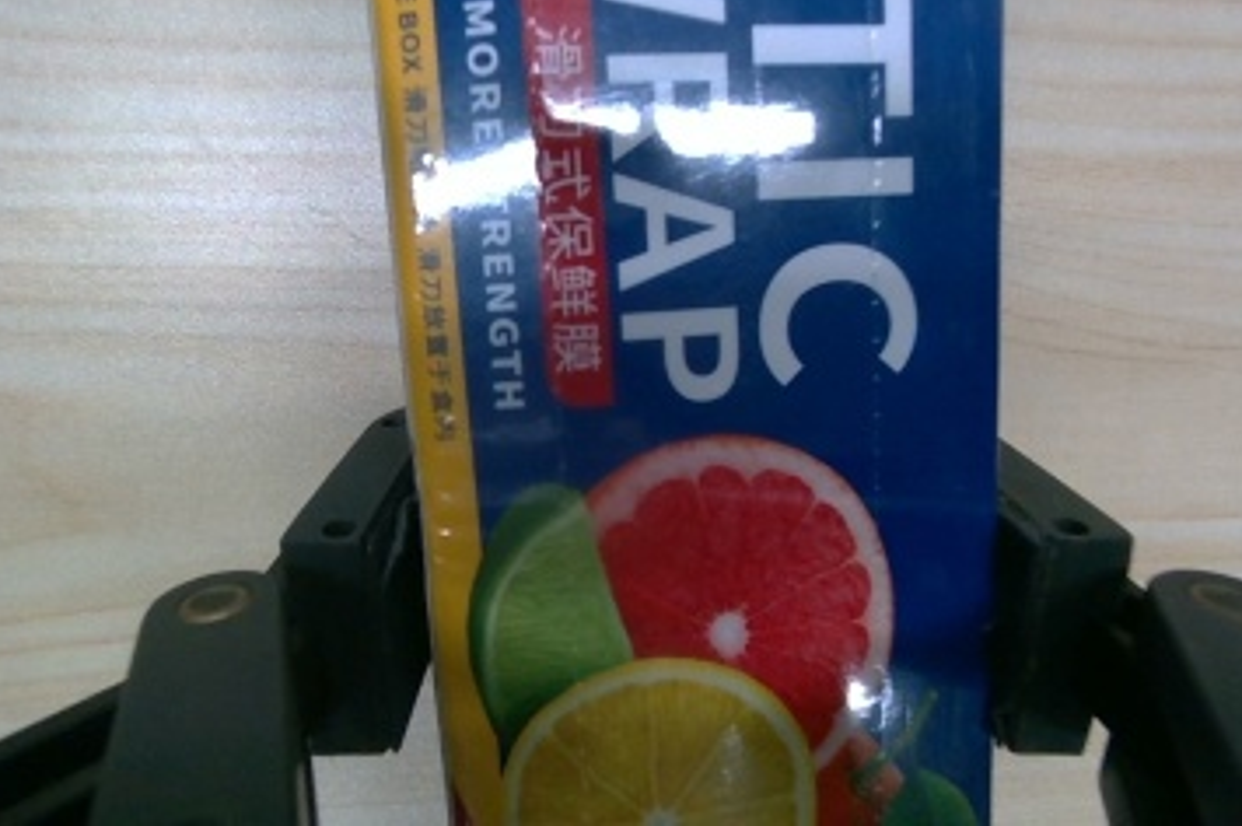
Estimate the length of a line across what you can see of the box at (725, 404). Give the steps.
Physical size ≈ 4.5 cm
Edges: (411, 404), (995, 404)
Apparent size = 995 − 411 = 584 px
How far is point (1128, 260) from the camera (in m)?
0.122
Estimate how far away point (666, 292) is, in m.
0.055
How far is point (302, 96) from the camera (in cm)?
10.6
